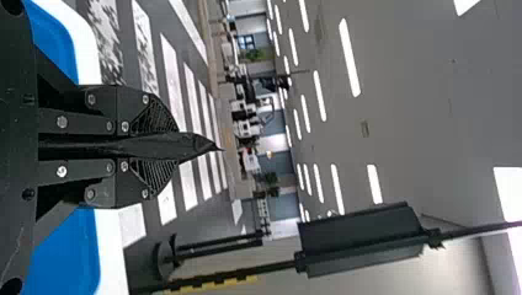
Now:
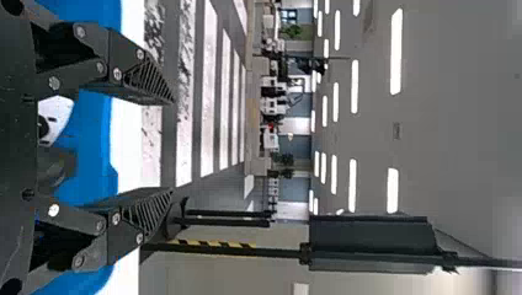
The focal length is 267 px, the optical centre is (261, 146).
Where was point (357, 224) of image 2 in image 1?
[343, 221]
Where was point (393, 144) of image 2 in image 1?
[365, 142]
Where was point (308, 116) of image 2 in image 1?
[283, 132]
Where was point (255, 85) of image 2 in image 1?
[225, 111]
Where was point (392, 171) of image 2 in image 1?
[370, 167]
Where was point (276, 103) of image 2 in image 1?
[249, 125]
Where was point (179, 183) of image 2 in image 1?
[164, 221]
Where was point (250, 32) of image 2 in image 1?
[211, 62]
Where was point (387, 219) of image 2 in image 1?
[370, 211]
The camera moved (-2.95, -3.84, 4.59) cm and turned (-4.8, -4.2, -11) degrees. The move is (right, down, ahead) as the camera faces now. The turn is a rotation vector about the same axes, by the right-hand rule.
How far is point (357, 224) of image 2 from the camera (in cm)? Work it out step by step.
In image 1: (343, 221)
Lens distortion: small
Without the rotation = (343, 221) rotated by (4.8, 4.2, 11) degrees = (349, 215)
Parallax in y = 215 − 224 = -9 px, too small to triangulate
Depth by eye ≈ 155.0 cm
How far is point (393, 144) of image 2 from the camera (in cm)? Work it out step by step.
In image 1: (365, 142)
Lens distortion: small
Without the rotation = (365, 142) rotated by (4.8, 4.2, 11) degrees = (389, 142)
Parallax in x = 389 − 393 = -4 px, too small to triangulate
Depth by eye ≈ 408.7 cm
